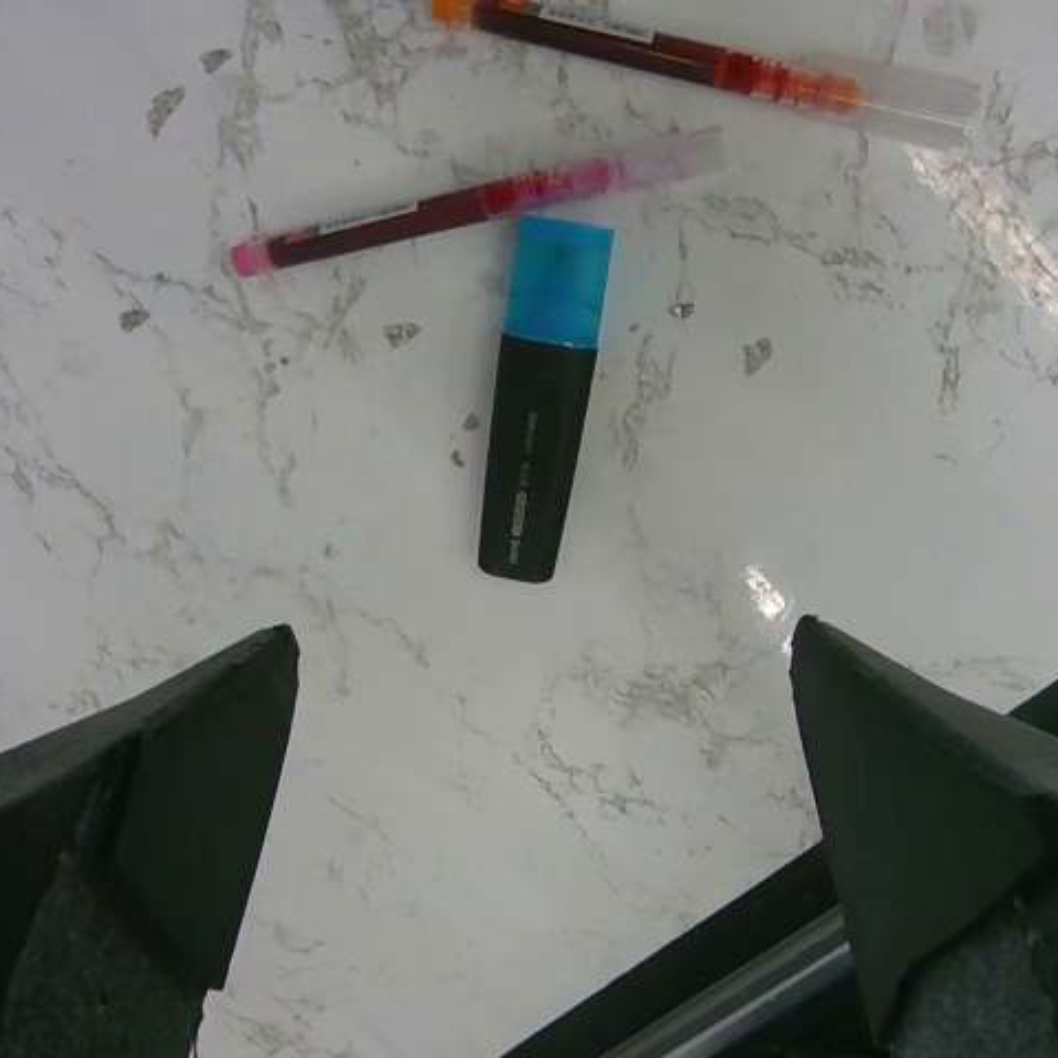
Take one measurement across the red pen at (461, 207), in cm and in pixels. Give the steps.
Real size: about 14.1 cm
Opposite edges: (232, 260), (721, 147)
Apparent size = sqrt((721 - 232)^2 + (260 - 147)^2) = 502 px
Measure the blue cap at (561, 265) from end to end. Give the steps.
Real size: about 3.2 cm
Opposite edges: (550, 344), (568, 222)
Apparent size = sqrt((568 - 550)^2 + (344 - 222)^2) = 123 px
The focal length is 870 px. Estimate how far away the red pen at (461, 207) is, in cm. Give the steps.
Depth = focal length * real size / apparent size = 870 * 14.1 / 502 = 24.4 cm
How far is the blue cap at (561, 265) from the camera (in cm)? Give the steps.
Depth = focal length * real size / apparent size = 870 * 3.2 / 123 = 22.6 cm
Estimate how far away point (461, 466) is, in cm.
26.9
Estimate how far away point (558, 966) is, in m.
0.326
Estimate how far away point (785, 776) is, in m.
0.289
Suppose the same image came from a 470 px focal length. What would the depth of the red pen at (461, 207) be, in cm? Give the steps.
Depth = focal length * real size / apparent size = 470 * 14.1 / 502 = 13.2 cm
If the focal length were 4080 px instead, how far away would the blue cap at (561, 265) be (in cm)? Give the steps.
Depth = focal length * real size / apparent size = 4080 * 3.2 / 123 = 106.1 cm
